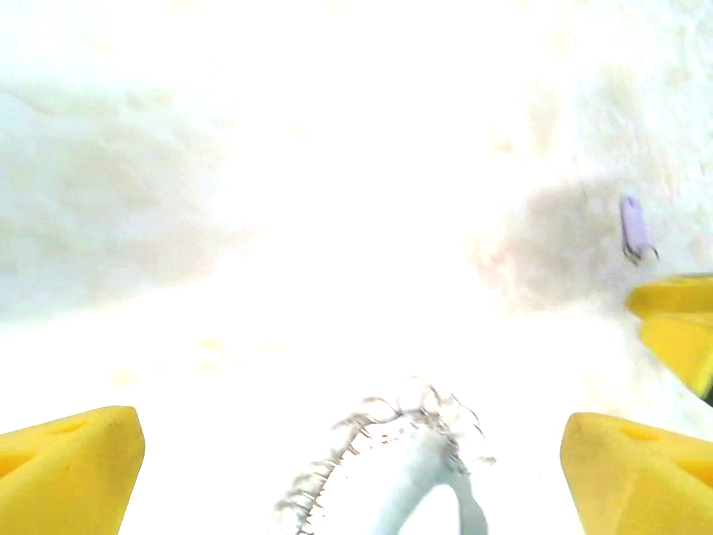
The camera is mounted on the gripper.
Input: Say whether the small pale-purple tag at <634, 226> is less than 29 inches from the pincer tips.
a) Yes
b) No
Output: a
